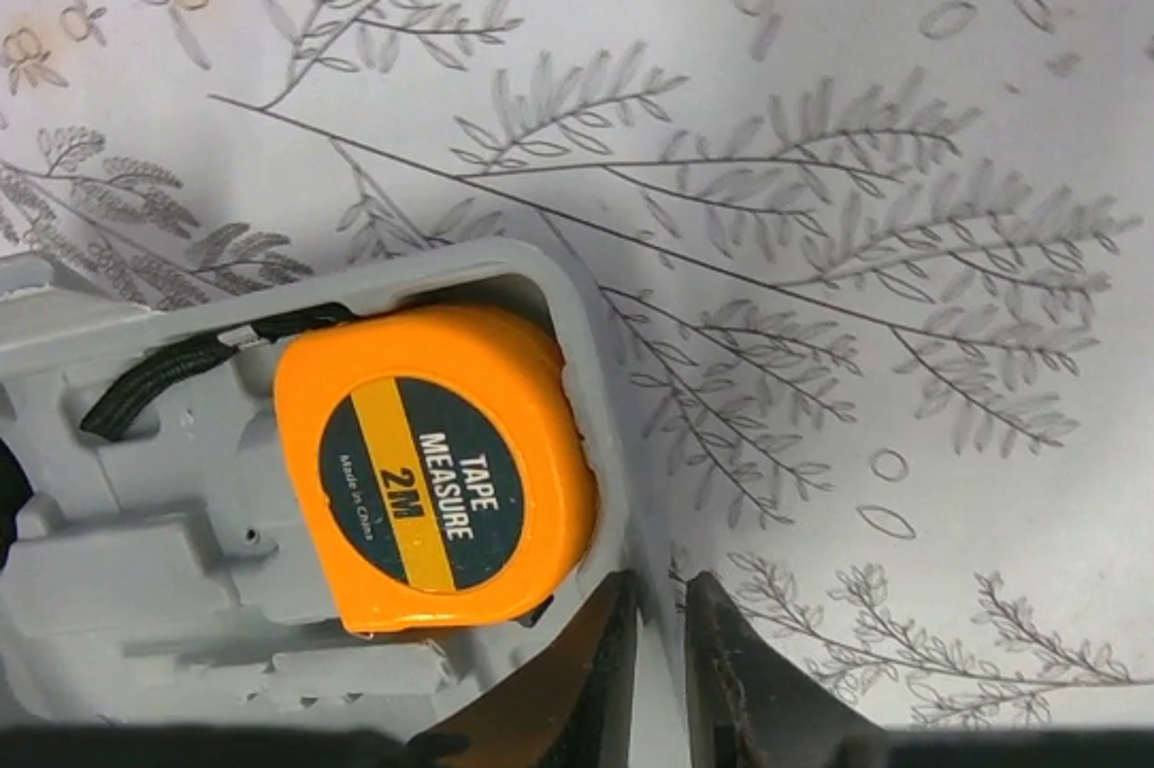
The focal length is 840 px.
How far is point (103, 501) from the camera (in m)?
0.188
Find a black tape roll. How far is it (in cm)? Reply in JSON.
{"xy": [3, 486], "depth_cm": 18.7}
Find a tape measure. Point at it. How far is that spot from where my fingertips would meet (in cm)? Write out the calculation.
Where the fingertips would meet: pixel (661, 590), depth ≈ 14.9 cm
Tape measure: pixel (441, 477), depth ≈ 14.3 cm
Forward = object depth - fingertip depth = 14.3 - 14.9 = -0.6 cm
Right of the fingertips ≈ -3.8 cm
Down from the fingertips ≈ -2.0 cm
Distance = sqrt(forward^2 + right^2 + down^2) = sqrt((-0.6)^2 + (-3.8)^2 + (-2.0)^2) = 4.3 cm
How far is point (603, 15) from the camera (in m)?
0.137
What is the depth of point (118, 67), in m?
0.160
